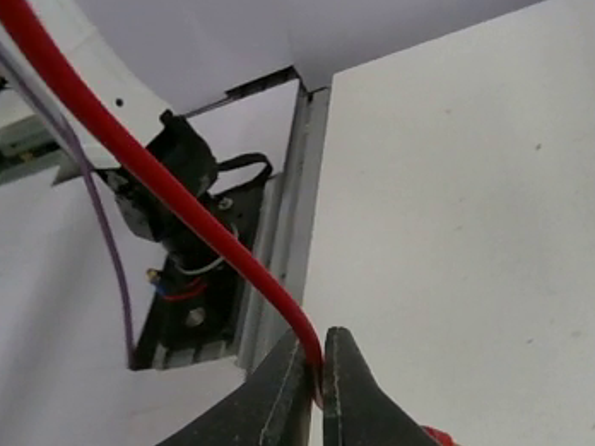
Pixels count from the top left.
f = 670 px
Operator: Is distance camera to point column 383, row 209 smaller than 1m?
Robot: yep
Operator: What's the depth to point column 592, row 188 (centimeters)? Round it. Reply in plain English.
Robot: Point column 592, row 188 appears at a camera distance of 49cm.
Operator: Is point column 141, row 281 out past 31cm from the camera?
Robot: yep
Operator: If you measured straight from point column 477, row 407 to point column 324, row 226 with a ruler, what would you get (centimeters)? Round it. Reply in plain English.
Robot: The estimated distance from point column 324, row 226 to point column 477, row 407 is 25cm.
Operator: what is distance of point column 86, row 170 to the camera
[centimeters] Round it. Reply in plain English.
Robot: The range from the camera to point column 86, row 170 is 54cm.
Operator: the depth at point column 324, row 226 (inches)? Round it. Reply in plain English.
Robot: Seen from the camera, point column 324, row 226 lies at a depth of 24in.
